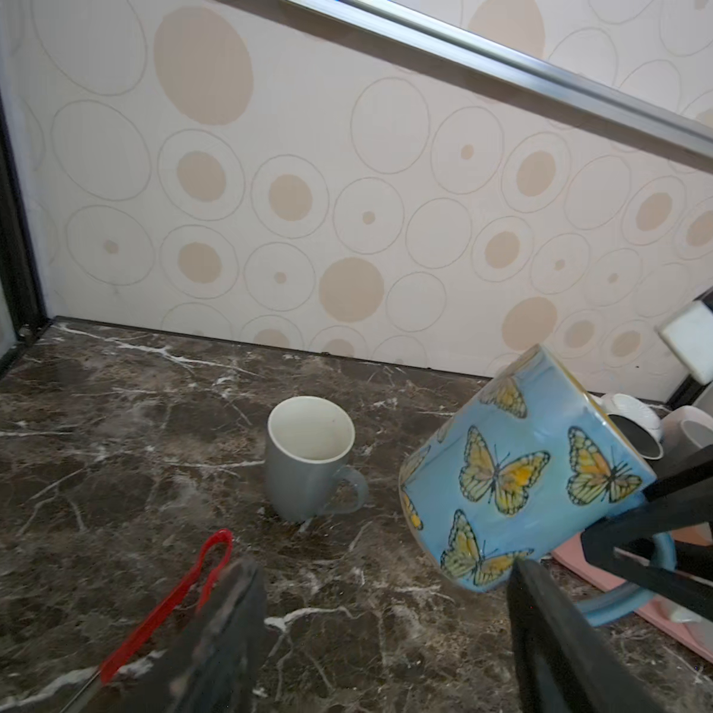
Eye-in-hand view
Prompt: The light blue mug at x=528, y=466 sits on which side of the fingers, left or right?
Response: Right.

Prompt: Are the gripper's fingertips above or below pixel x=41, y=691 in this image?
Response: Above.

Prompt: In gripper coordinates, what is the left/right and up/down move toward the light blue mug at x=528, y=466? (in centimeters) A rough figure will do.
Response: Right 7 cm; down 4 cm.

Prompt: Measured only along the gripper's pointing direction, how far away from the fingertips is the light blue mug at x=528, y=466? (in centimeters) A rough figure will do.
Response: About 9 cm.

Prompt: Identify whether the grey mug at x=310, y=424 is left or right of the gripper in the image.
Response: Left.

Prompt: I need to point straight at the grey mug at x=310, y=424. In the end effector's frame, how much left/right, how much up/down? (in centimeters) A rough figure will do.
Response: Left 7 cm; down 16 cm.

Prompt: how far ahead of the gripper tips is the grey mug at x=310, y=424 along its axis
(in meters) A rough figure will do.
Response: About 0.28 m.

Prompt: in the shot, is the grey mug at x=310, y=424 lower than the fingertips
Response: No.

